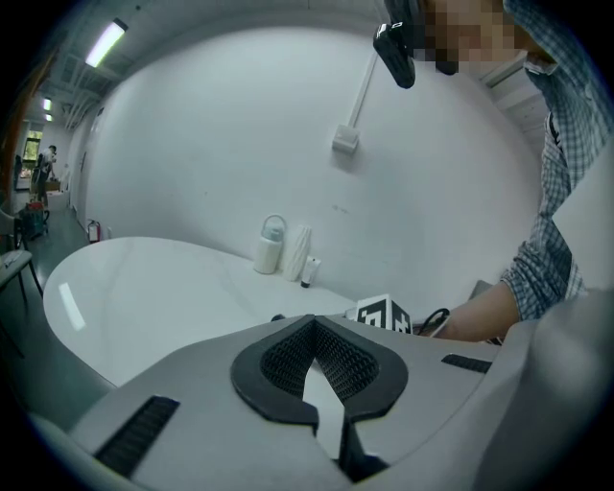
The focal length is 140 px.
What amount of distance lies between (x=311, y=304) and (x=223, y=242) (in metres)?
0.464

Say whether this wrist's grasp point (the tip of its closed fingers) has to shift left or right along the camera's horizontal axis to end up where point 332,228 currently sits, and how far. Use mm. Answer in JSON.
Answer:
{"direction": "right", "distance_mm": 72}

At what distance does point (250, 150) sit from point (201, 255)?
46.3 cm

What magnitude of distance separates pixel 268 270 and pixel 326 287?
0.250 meters

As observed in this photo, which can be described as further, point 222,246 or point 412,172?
point 222,246

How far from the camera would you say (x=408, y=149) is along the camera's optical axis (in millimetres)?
471

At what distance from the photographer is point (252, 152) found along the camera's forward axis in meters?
0.512

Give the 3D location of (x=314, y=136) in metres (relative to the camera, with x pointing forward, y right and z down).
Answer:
(0.489, 0.010, -0.424)

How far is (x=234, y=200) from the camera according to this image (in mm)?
551

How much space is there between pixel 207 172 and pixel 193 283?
0.507m

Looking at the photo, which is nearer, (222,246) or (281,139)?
(281,139)

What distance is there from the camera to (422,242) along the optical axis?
538 millimetres

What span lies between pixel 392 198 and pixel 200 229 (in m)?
0.848

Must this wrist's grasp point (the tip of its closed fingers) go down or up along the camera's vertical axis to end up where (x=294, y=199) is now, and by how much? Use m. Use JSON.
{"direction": "up", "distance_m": 0.227}

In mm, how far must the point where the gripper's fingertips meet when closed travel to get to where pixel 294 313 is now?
297

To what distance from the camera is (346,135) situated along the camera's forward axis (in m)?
0.441

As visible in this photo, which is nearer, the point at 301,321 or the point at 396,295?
the point at 301,321

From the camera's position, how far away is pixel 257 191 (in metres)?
0.540

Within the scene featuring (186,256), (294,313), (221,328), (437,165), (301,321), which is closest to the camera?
(301,321)

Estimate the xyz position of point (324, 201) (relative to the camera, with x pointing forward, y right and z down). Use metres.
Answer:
(0.535, 0.050, -0.164)

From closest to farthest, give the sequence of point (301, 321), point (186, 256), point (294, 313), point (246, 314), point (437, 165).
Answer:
1. point (301, 321)
2. point (246, 314)
3. point (294, 313)
4. point (186, 256)
5. point (437, 165)

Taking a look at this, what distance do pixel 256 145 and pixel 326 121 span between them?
0.299m

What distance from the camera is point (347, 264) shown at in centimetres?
57.3

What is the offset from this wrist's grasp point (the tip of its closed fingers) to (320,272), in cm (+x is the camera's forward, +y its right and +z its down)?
(47.5, 3.0, 6.1)

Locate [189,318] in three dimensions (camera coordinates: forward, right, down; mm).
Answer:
(222, -246, 149)

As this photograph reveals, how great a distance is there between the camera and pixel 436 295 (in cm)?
57.8

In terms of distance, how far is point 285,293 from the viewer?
1.467 ft
